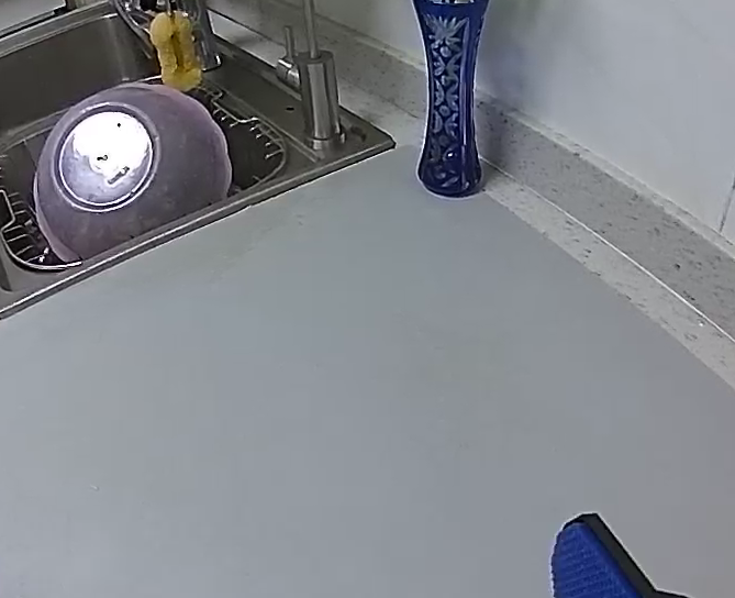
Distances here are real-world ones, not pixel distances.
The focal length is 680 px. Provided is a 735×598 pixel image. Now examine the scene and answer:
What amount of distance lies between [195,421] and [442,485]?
6.25 inches

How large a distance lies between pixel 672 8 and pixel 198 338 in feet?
1.311

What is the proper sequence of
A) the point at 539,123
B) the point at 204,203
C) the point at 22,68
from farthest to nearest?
1. the point at 22,68
2. the point at 204,203
3. the point at 539,123

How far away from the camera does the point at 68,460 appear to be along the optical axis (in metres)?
0.387

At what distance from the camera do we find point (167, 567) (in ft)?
1.103

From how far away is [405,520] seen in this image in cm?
35.9

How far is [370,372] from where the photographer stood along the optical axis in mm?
438

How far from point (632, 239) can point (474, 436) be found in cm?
21.8

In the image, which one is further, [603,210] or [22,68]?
[22,68]

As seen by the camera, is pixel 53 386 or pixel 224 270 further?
pixel 224 270

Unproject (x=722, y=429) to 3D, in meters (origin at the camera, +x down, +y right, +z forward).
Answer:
(0.080, 0.236, 0.394)

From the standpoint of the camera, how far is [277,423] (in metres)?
0.409

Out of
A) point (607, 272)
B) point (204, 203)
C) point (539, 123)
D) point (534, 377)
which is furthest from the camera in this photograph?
point (204, 203)

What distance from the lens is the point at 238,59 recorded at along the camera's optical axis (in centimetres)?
82.1

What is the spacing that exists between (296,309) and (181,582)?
0.215 meters

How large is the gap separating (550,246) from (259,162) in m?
0.295

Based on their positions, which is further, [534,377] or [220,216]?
[220,216]

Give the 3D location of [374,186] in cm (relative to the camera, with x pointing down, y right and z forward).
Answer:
(-9.9, 0.7, 59.3)

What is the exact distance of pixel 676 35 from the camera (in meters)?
0.395

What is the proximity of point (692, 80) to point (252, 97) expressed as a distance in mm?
498

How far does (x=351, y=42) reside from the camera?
2.333ft

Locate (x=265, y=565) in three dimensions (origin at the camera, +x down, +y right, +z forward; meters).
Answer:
(0.142, -0.052, 0.339)

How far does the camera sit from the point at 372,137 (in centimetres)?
64.7
